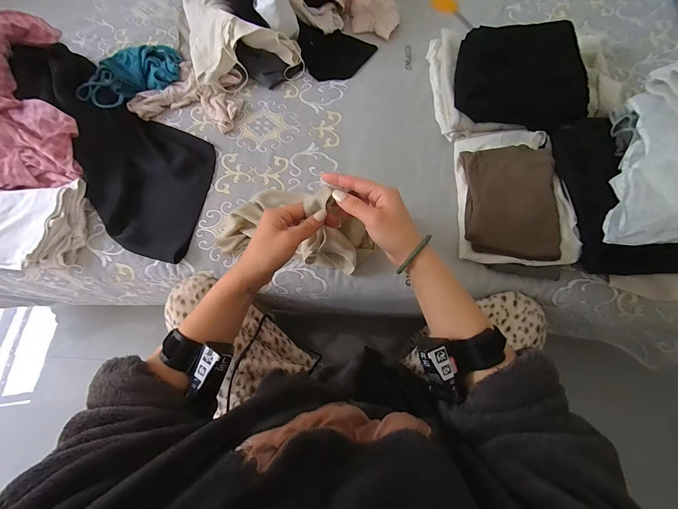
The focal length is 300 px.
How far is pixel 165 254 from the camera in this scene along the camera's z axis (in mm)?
588

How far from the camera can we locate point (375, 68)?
753 mm

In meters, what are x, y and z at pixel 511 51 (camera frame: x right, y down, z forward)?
(0.359, -0.422, 0.624)

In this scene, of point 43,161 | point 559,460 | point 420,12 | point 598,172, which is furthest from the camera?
point 420,12

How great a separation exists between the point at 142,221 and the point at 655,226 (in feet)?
2.843

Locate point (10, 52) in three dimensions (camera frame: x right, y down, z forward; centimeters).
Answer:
(-72.1, -44.4, 65.9)

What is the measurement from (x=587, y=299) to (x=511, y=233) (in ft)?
0.618

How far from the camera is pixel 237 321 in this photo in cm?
38.0

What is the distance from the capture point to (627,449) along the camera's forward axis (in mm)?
1353

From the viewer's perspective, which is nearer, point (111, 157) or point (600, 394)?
point (111, 157)

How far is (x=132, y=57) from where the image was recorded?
73.6 centimetres

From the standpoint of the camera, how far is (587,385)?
1.537m

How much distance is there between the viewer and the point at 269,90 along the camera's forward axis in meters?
0.746

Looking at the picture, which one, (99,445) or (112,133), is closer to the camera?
(99,445)

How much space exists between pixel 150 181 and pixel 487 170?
0.715 meters

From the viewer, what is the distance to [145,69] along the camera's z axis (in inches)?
29.36

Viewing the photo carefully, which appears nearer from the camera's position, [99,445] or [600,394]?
[99,445]

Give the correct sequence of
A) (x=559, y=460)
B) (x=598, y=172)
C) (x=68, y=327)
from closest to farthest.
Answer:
(x=559, y=460) < (x=598, y=172) < (x=68, y=327)

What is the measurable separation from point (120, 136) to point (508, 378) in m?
0.882

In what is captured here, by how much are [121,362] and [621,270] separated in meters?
0.751

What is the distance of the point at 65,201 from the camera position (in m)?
0.619

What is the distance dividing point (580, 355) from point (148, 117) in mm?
2107

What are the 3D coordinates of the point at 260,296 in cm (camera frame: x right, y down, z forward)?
(-17.6, 9.5, 67.5)
